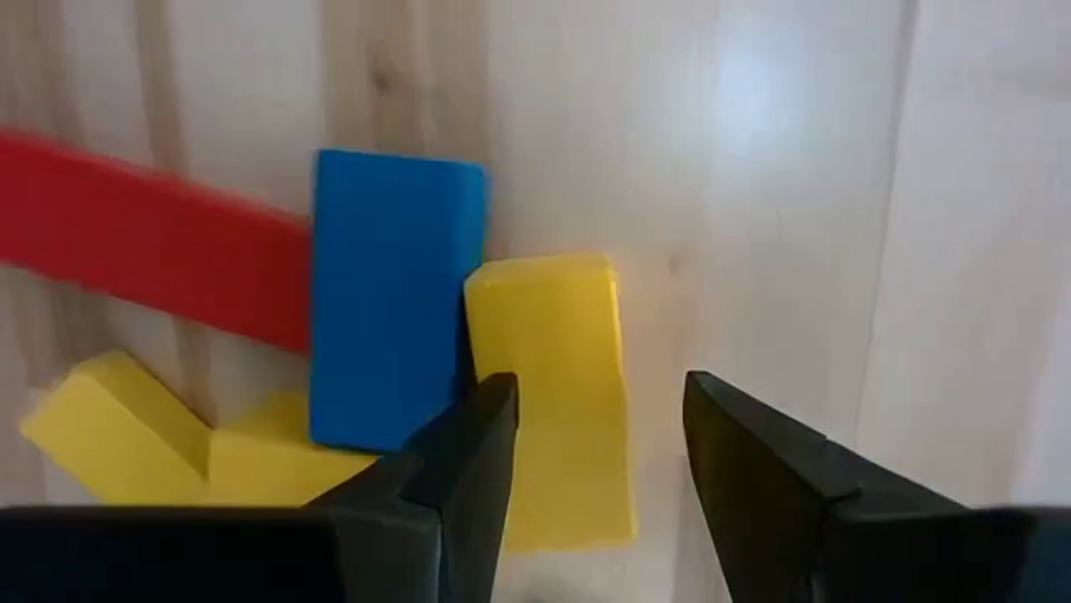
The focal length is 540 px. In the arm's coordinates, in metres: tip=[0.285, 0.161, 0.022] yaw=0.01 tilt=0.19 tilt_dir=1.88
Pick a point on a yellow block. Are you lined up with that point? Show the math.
Yellow block: pixel (551, 397)
Where the gripper would land: (598, 397)
Error right in the image: about -0.010 m
Error up in the image: about 0.001 m
Image right, in the arm's axes = (cos(yaw), sin(yaw)) = (cos(0.01), sin(0.01)) = (1.000, 0.010)
Image up, in the arm's axes = (-sin(yaw), cos(yaw)) = (-0.010, 1.000)
Move = error right * image right + error up * image up = -0.010 * (1.000, 0.010) + 0.001 * (-0.010, 1.000) = (-0.010, 0.001) m
Target = tip + move = (0.285, 0.161) + (-0.010, 0.001) = (0.275, 0.162) m
Distance to move = sqrt((-0.010)^2 + 0.001^2) = 0.010 m
Lined up (within 0.02 m)? 0.010 < 0.02, so yes
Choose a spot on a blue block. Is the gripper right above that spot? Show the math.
Blue block: pixel (394, 297)
Where the gripper would land: (598, 397)
Error right in the image: about -0.040 m
Error up in the image: about 0.020 m
Image right, in the arm's axes = (cos(yaw), sin(yaw)) = (cos(0.01), sin(0.01)) = (1.000, 0.010)
Image up, in the arm's axes = (-sin(yaw), cos(yaw)) = (-0.010, 1.000)
Move = error right * image right + error up * image up = -0.040 * (1.000, 0.010) + 0.020 * (-0.010, 1.000) = (-0.040, 0.020) m
Target = tip + move = (0.285, 0.161) + (-0.040, 0.020) = (0.245, 0.181) m
Distance to move = sqrt((-0.040)^2 + 0.020^2) = 0.045 m
Lined up (within 0.02 m)? 0.045 >= 0.02, so no
